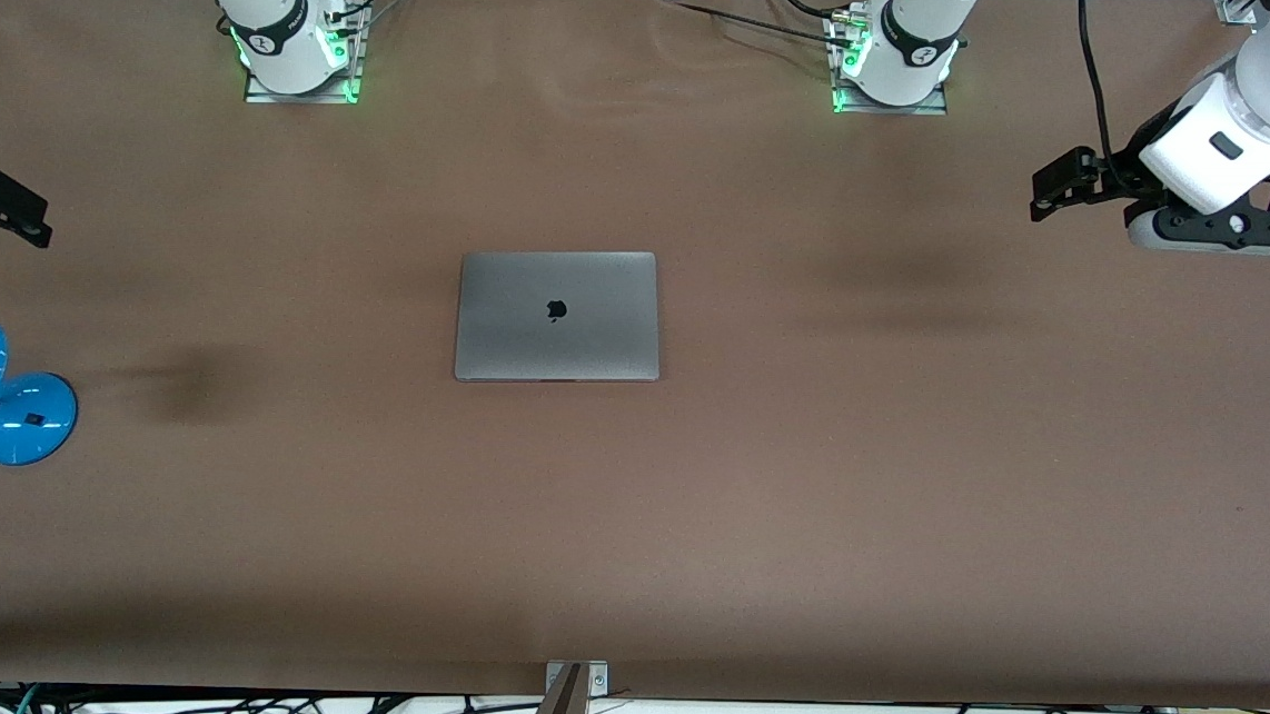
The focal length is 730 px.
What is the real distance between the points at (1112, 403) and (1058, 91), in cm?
55.8
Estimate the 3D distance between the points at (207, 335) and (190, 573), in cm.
35.2
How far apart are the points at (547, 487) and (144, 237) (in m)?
0.769
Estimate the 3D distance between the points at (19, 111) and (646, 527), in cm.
126.9
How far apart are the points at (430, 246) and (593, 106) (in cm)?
37.0
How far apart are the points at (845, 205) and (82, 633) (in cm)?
128.5
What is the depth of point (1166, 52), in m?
1.290
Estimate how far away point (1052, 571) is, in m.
1.007
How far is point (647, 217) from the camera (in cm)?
118.0
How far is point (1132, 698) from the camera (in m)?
0.957
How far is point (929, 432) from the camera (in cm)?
107.0
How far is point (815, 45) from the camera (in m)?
1.285
